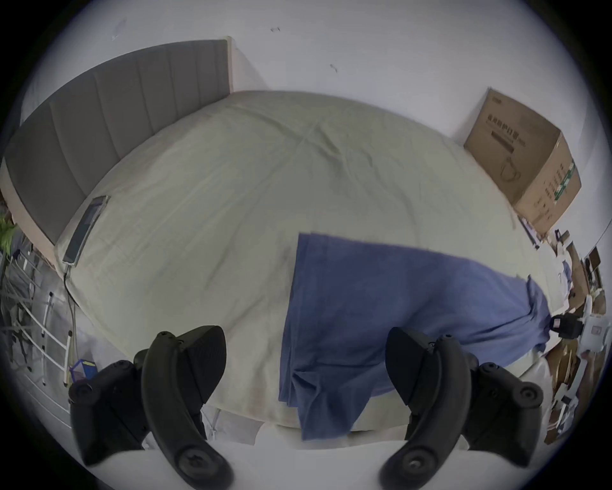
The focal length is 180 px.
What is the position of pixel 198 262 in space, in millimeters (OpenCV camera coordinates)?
(-118, 19, 176)

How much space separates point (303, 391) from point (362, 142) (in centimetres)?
48.8

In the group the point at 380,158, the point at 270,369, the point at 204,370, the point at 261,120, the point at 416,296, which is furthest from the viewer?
the point at 261,120

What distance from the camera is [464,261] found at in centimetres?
21.1

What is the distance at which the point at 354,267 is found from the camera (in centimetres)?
19.0

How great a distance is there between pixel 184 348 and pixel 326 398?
0.129 m

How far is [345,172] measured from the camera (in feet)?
0.974

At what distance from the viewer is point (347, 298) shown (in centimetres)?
17.0

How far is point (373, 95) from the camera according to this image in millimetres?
728

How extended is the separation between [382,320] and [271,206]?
0.189 metres

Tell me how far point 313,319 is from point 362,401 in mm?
93

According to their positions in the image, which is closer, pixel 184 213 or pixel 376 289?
pixel 376 289

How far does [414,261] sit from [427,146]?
0.558 meters

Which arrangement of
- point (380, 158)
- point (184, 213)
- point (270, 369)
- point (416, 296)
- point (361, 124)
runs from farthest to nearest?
1. point (361, 124)
2. point (380, 158)
3. point (184, 213)
4. point (416, 296)
5. point (270, 369)

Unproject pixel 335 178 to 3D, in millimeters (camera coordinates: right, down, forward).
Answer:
(48, -110, 283)

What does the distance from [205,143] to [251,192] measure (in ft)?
0.766

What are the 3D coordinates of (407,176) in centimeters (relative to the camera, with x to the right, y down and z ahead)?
(21.4, -14.7, 32.7)

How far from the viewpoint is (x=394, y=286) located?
18.0 centimetres

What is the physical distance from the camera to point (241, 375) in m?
0.122

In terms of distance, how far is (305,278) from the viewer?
18.0 centimetres

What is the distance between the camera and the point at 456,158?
515 mm

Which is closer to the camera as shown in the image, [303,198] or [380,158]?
[303,198]

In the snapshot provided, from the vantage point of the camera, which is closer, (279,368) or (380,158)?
(279,368)
